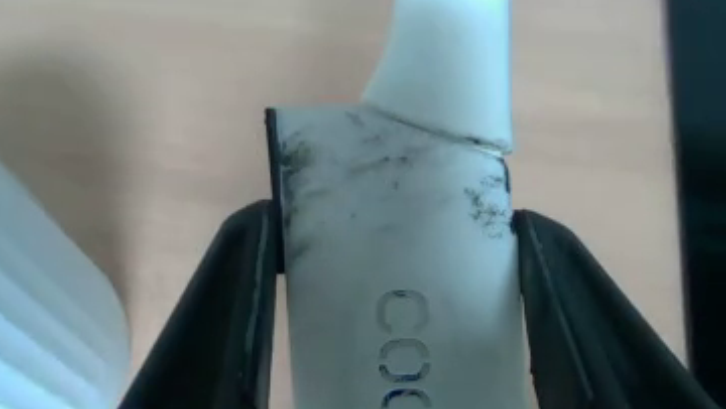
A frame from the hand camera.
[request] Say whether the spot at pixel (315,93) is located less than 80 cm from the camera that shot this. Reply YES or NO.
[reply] YES.
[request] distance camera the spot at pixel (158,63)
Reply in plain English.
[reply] Relative to the camera, the spot at pixel (158,63) sits at a depth of 48.5 cm.
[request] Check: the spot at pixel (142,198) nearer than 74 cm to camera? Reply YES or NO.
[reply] YES.
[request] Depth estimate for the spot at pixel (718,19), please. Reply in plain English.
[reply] The spot at pixel (718,19) lies at roughly 46.0 cm from the camera.
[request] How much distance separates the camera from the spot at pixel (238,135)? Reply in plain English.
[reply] The spot at pixel (238,135) lies at roughly 45.1 cm from the camera.
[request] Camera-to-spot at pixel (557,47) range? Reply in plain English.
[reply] Along the camera's viewing axis, the spot at pixel (557,47) is 46.4 cm out.
